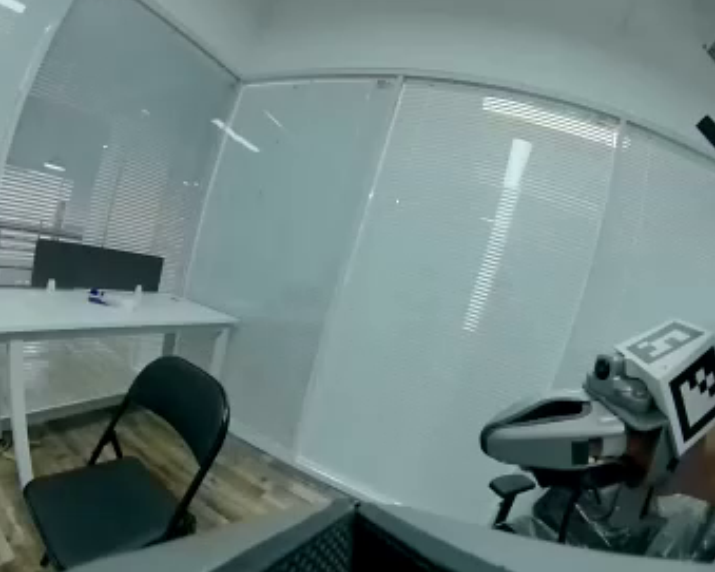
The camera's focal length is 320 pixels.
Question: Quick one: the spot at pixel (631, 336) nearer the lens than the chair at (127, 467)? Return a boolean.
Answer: false

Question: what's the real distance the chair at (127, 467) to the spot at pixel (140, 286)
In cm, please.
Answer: approximately 126 centimetres

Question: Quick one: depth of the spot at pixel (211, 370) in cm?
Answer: approximately 179 centimetres

